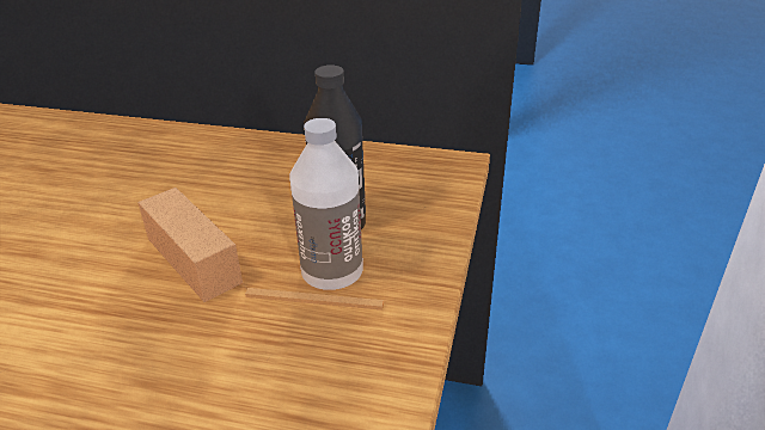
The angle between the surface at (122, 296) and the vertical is 90 degrees.
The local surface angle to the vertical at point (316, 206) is 0 degrees.
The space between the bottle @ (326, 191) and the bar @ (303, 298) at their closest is 0.013 m.
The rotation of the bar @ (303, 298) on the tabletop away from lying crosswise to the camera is 9 degrees.
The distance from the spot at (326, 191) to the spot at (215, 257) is 0.142 m.
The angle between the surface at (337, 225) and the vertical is 0 degrees.
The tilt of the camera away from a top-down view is 54 degrees.
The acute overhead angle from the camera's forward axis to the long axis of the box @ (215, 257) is 38 degrees.
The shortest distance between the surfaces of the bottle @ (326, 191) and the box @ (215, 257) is 0.064 m.
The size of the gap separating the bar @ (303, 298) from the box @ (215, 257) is 0.015 m.
